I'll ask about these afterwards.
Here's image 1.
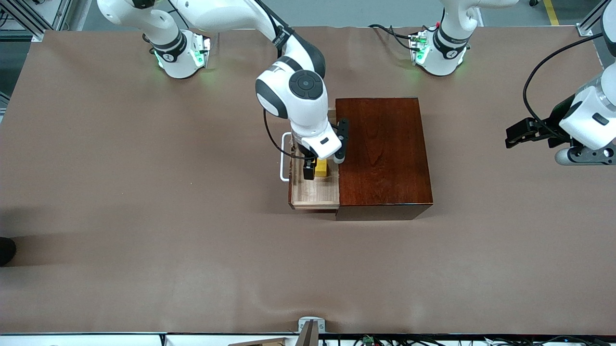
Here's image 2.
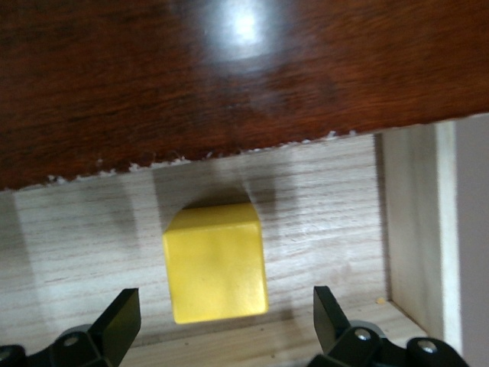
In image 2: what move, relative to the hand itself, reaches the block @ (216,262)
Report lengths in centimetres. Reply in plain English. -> That's 0.4 centimetres left, 2.3 centimetres up and 1.5 centimetres back.
